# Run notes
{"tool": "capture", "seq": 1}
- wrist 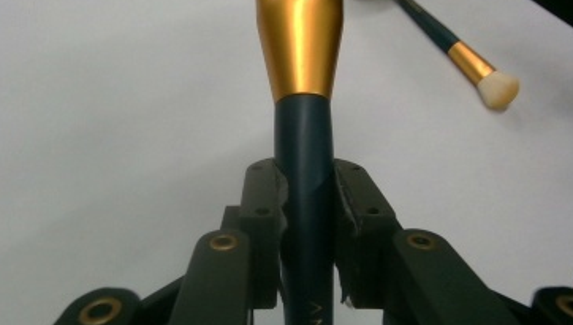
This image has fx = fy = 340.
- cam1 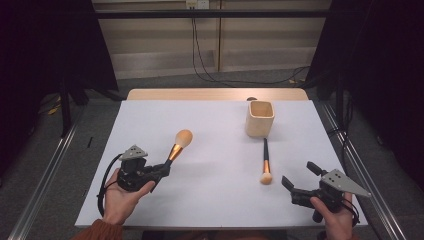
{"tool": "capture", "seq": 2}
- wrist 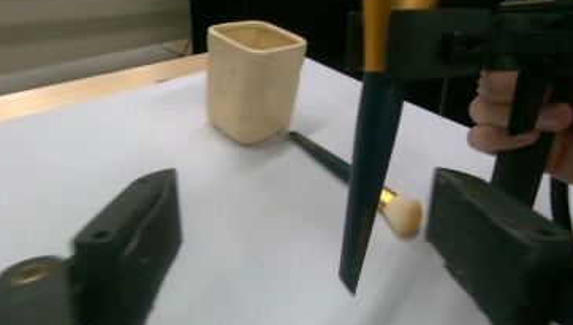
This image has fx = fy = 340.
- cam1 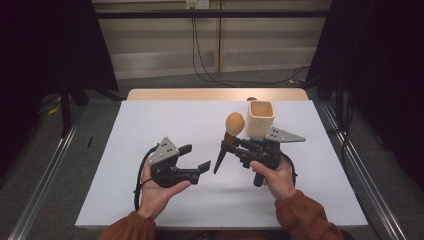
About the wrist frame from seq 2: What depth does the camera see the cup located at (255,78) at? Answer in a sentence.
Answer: The cup located at (255,78) lies at roughly 0.328 metres from the camera.
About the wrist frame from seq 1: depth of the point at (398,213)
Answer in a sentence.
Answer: The point at (398,213) has a depth from the camera of 0.233 metres.
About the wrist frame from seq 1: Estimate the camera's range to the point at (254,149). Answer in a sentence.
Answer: Relative to the camera, the point at (254,149) sits at a depth of 0.230 metres.
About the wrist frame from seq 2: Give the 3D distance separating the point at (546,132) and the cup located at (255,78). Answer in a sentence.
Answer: The actual distance between the point at (546,132) and the cup located at (255,78) is close to 0.228 metres.
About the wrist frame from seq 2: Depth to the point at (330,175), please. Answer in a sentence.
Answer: Judging by eye, the point at (330,175) is 0.366 metres from the camera.
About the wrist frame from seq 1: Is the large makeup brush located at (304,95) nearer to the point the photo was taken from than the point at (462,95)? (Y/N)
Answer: Y
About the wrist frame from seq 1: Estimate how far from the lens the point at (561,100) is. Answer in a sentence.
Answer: The point at (561,100) has a depth from the camera of 0.370 metres.
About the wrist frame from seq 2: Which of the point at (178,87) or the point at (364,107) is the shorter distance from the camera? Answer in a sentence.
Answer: When the point at (178,87) and the point at (364,107) are compared by distance to the camera, the closer is the point at (364,107).
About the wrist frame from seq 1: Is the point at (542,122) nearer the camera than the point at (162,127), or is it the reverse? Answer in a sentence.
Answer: Depth-wise, of the point at (542,122) and the point at (162,127), the nearer is the point at (162,127).
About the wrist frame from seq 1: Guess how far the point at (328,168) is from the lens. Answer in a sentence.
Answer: The point at (328,168) has a depth from the camera of 0.092 metres.
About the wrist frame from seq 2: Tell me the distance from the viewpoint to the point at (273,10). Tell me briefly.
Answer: The point at (273,10) sits 1.230 metres from the camera.
